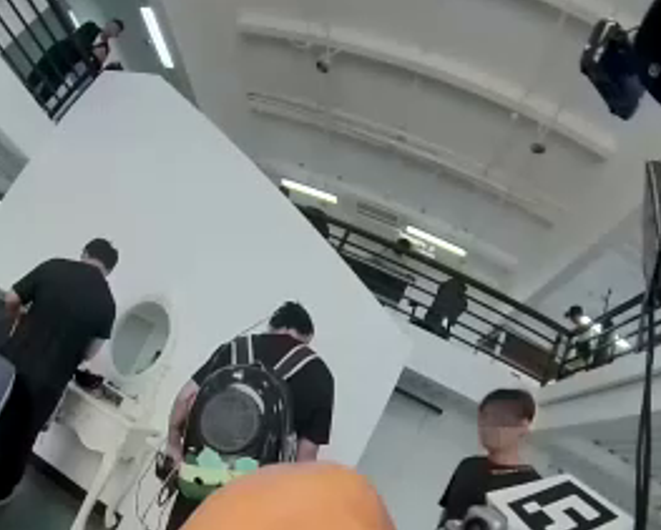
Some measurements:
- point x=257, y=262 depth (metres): 2.749
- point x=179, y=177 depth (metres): 3.016
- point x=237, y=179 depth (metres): 3.013
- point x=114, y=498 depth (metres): 1.632
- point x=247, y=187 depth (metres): 2.987
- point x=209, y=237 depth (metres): 2.812
